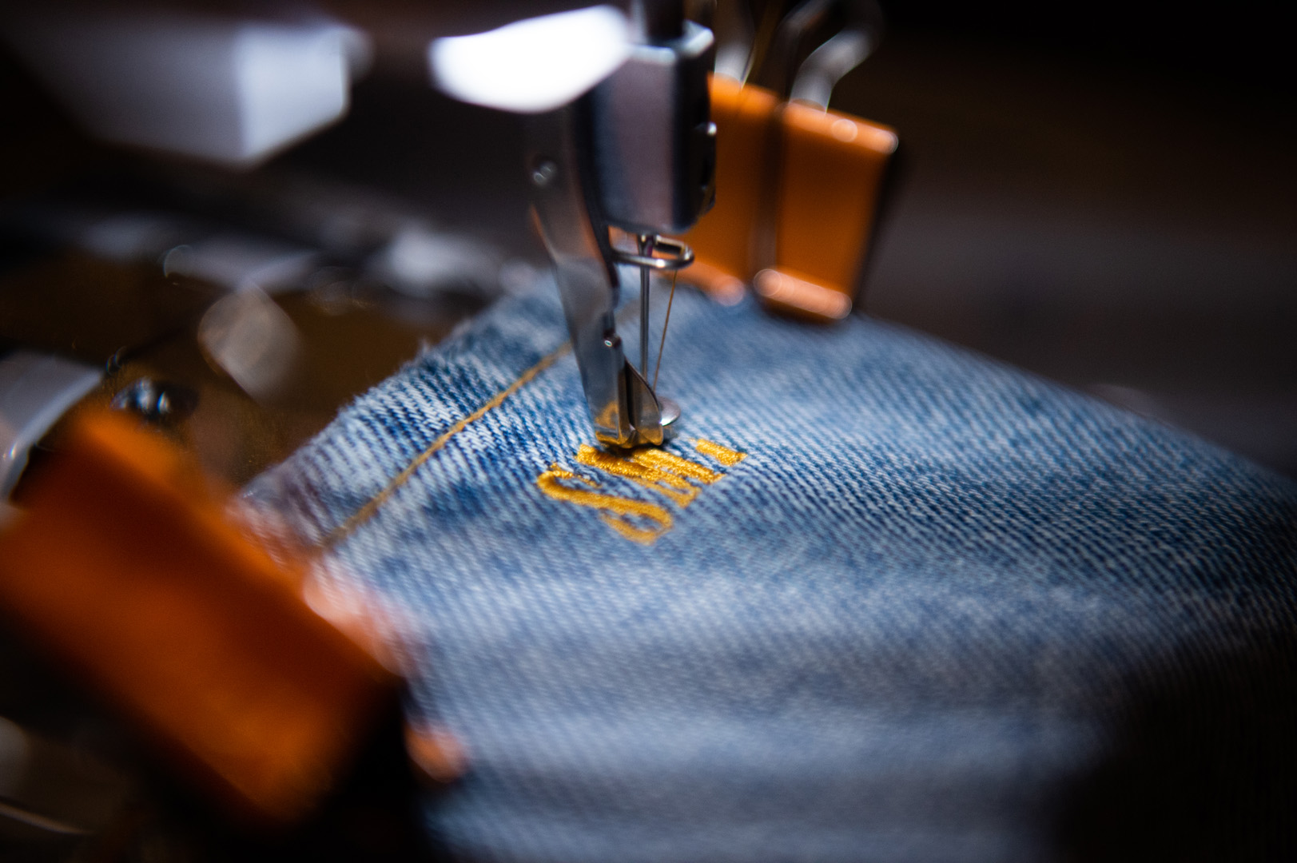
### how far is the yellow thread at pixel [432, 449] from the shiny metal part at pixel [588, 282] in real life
2.4 cm

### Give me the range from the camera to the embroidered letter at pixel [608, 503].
12.4 cm

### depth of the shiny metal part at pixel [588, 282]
12.4 cm

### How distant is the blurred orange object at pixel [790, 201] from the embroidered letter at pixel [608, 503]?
5.6 cm

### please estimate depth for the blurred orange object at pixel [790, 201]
16.0 cm

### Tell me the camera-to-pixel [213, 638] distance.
9.6 cm

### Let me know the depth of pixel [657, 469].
12.9 cm

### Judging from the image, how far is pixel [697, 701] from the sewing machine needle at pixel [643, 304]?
4.4 cm

